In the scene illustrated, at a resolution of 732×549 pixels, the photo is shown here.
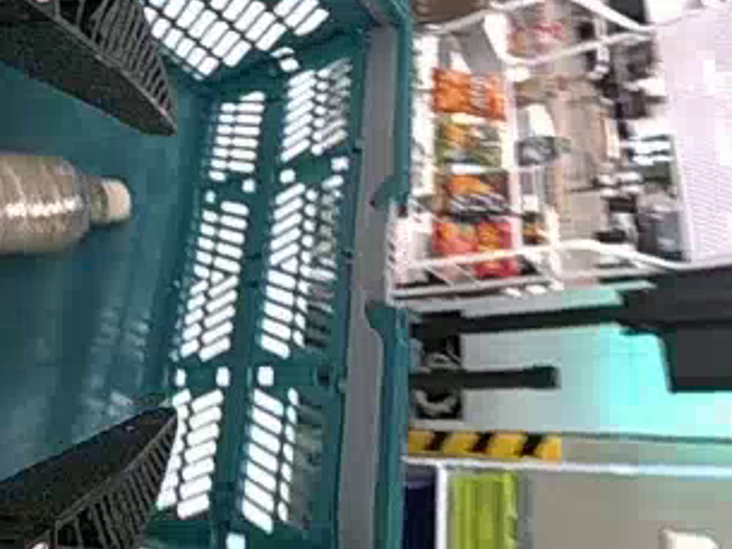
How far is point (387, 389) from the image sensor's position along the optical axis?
0.34 metres

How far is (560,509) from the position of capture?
1806 mm

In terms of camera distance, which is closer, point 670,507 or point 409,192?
point 409,192

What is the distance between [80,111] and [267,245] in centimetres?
19.0

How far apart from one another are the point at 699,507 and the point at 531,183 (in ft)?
3.90

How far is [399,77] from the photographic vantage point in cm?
41.9

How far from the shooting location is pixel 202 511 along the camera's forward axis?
1.307 feet

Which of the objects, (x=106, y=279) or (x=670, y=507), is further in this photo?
(x=670, y=507)

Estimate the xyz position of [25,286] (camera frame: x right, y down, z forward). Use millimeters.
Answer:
(-249, 9, 389)

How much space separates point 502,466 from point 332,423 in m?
1.46

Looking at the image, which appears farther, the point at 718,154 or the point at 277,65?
the point at 718,154

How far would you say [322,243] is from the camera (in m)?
0.41

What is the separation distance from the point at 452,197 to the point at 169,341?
113.6 cm

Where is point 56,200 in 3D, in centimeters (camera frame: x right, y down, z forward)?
(-21.0, -5.1, 36.0)

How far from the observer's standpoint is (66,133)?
42.6 centimetres

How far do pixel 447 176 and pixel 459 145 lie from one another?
0.11 metres

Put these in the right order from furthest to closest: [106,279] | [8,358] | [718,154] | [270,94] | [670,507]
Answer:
[670,507] → [718,154] → [270,94] → [106,279] → [8,358]

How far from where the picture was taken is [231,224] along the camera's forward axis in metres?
0.48

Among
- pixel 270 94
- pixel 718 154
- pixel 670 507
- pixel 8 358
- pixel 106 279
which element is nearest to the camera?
pixel 8 358

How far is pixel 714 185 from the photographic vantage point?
1.21 meters

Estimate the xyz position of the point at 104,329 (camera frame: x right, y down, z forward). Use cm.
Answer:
(-21.4, 4.5, 43.5)

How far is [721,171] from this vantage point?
47.58 inches

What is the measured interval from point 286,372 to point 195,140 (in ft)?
0.92
